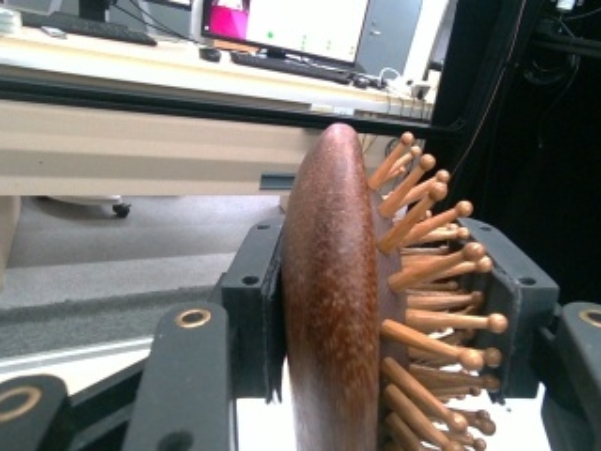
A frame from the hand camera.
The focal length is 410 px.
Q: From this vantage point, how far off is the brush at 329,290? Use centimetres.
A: about 7.1 centimetres
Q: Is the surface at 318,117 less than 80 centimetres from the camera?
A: no
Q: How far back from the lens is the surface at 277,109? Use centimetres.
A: about 101.4 centimetres
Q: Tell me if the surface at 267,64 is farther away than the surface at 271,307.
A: yes
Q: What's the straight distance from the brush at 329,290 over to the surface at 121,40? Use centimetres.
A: about 143.0 centimetres
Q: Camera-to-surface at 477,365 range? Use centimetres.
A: about 7.7 centimetres
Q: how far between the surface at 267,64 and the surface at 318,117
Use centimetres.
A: about 45.0 centimetres
